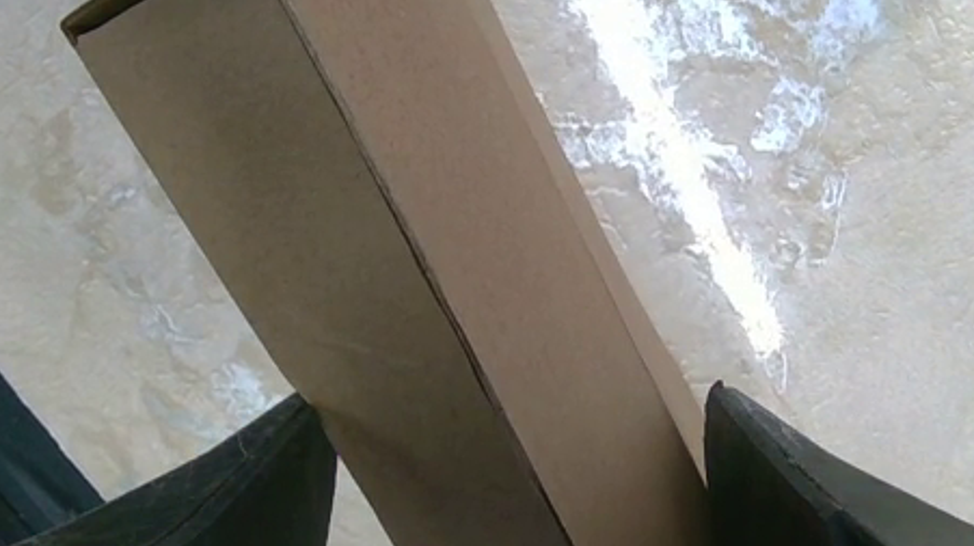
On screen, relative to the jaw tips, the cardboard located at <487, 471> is lower.
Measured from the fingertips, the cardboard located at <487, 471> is 3 cm away.
